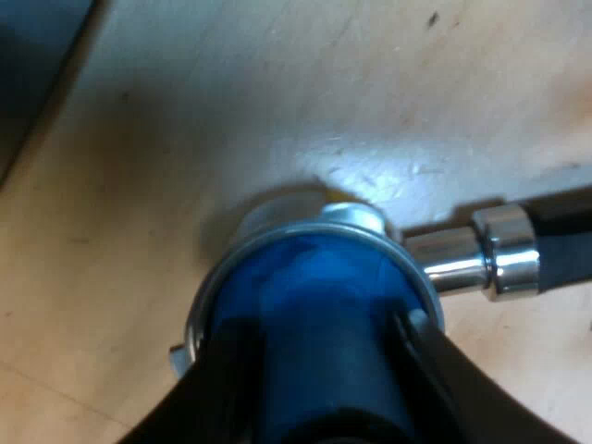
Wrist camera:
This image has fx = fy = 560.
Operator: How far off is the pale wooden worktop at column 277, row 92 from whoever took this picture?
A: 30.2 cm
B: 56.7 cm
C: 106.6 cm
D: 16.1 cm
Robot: D
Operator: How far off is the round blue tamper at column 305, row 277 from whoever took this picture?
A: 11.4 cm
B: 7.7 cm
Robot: A
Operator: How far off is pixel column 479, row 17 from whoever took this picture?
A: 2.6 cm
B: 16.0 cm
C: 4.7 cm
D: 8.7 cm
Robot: B
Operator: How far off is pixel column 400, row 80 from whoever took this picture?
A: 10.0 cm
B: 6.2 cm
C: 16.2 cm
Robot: C
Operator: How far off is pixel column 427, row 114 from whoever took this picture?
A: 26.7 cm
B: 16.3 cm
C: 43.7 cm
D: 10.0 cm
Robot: B
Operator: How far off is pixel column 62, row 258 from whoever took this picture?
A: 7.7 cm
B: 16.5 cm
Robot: B
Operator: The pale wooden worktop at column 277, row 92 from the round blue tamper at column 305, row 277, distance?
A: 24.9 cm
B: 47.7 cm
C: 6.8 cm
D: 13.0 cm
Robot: C
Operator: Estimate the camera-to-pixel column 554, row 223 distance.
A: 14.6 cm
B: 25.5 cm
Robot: A
